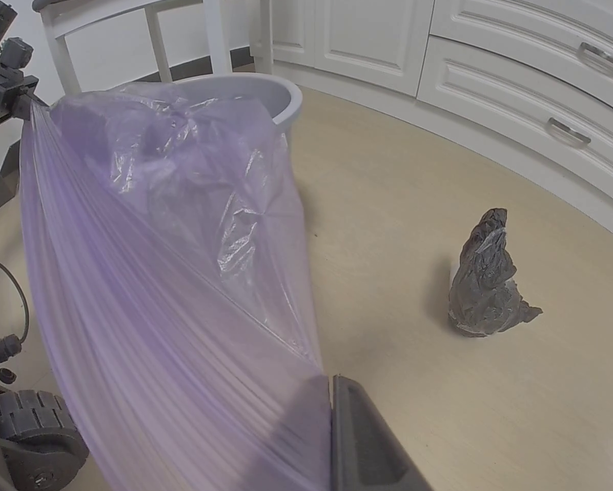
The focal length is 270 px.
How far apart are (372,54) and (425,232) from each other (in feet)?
1.931

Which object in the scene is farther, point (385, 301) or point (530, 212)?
point (530, 212)

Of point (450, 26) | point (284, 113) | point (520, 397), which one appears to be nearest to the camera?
point (284, 113)

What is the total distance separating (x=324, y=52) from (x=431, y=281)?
0.825 m

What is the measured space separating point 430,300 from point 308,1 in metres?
0.958

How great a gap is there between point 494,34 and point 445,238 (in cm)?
48.9

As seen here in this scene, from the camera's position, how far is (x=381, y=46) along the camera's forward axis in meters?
0.631

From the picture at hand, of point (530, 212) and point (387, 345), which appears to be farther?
point (530, 212)

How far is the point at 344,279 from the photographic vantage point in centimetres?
38.3

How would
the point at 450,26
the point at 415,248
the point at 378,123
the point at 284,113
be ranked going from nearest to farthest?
1. the point at 284,113
2. the point at 415,248
3. the point at 450,26
4. the point at 378,123

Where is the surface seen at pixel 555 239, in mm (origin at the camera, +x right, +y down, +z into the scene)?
(514, -12, 413)

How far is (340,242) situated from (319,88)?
74.8 centimetres

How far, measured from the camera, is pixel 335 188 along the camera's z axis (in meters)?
0.524

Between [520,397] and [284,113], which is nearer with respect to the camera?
[284,113]

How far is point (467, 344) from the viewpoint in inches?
11.97

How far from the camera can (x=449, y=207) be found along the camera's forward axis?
1.578 ft

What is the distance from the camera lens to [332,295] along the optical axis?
1.202 feet

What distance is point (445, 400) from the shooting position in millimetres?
261

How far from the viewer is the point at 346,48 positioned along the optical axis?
27.92 inches

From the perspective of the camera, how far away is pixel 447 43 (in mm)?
498

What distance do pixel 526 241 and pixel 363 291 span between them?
35.3cm

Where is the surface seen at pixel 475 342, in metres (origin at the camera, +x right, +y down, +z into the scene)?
(0.227, 0.132, 0.303)

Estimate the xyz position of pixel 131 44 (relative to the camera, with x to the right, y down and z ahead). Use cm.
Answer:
(-75.6, -83.8, 84.2)
